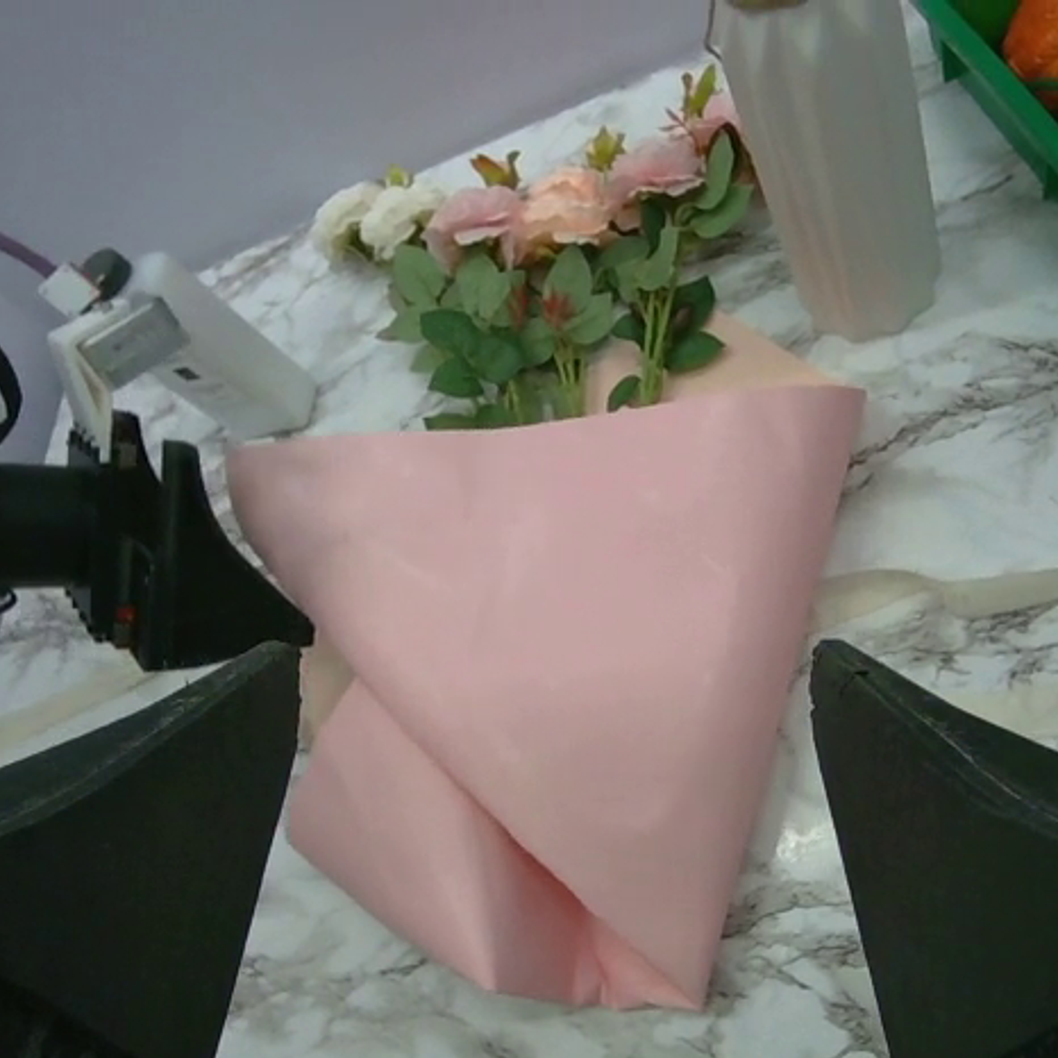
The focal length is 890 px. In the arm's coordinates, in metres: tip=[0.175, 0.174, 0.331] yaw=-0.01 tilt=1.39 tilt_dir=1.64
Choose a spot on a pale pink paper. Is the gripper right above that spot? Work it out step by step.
Pale pink paper: pixel (564, 607)
Spot straight below the gripper: (877, 896)
Error right in the picture ≈ -0.112 m
Error up in the picture ≈ 0.131 m
Picture right, in the arm's axes = (cos(yaw), sin(yaw)) = (cos(-0.01), sin(-0.01)) = (1.000, -0.010)
Picture up, in the arm's axes = (-sin(yaw), cos(yaw)) = (0.010, 1.000)
Move = error right × picture right + error up × picture up = -0.112 × (1.000, -0.010) + 0.131 × (0.010, 1.000) = (-0.111, 0.132) m
Target = tip + move = (0.175, 0.174) + (-0.111, 0.132) = (0.064, 0.306) m
Distance to move = √((-0.111)² + 0.132²) = 0.172 m
Lined up (within 0.02 m)? 0.172 ≥ 0.02, so no
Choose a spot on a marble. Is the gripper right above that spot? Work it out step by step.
Marble: pixel (1038, 437)
Spot straight below the gripper: (877, 896)
Error right in the picture ≈ 0.118 m
Error up in the picture ≈ 0.213 m
Picture right, in the arm's axes = (cos(yaw), sin(yaw)) = (cos(-0.01), sin(-0.01)) = (1.000, -0.010)
Picture up, in the arm's axes = (-sin(yaw), cos(yaw)) = (0.010, 1.000)
Move = error right × picture right + error up × picture up = 0.118 × (1.000, -0.010) + 0.213 × (0.010, 1.000) = (0.120, 0.212) m
Target = tip + move = (0.175, 0.174) + (0.120, 0.212) = (0.295, 0.386) m
Distance to move = √(0.120² + 0.212²) = 0.244 m
Lined up (within 0.02 m)? 0.244 ≥ 0.02, so no
